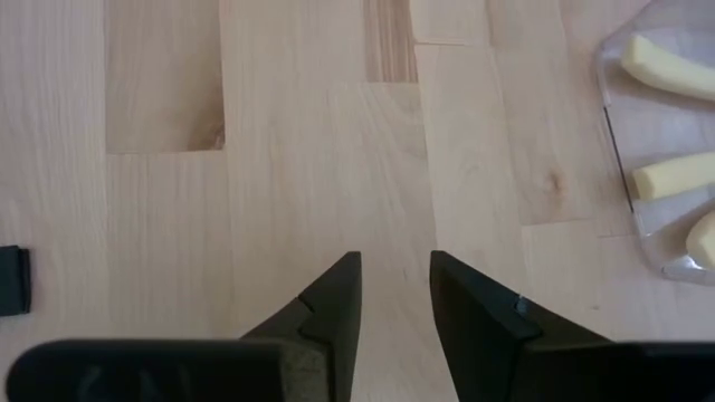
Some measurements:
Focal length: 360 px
Input: How far from the camera would you say the surface at (494, 55) is (centimeters)?
Output: approximately 20 centimetres
Input: How far from the camera would you say the surface at (142, 219) is (centimeters)?
Output: approximately 15 centimetres
Input: How far from the camera would you say the surface at (231, 197) is (centimeters)?
Output: approximately 16 centimetres
